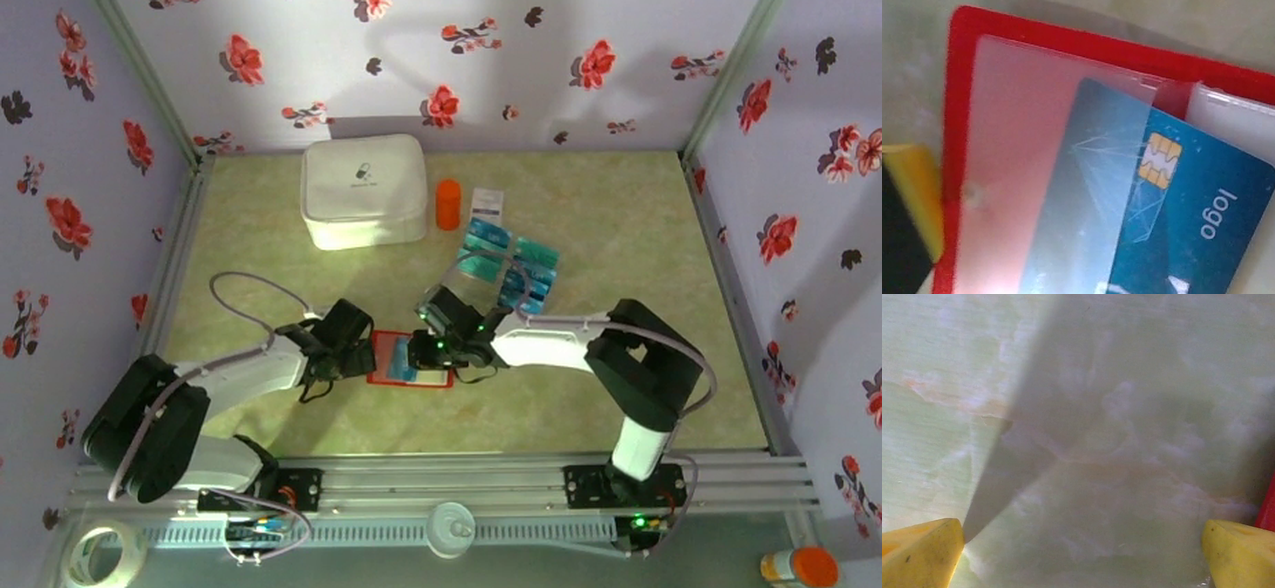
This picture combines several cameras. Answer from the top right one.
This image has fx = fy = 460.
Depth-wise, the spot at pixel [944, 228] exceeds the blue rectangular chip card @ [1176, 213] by 0.057 m.
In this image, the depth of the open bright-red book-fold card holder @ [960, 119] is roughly 0.152 m.
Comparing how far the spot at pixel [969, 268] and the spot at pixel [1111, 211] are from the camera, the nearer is the spot at pixel [1111, 211].
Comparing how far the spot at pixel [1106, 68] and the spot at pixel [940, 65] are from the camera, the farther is the spot at pixel [940, 65].
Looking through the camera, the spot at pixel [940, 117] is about 0.163 m away.
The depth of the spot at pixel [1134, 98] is 0.111 m.
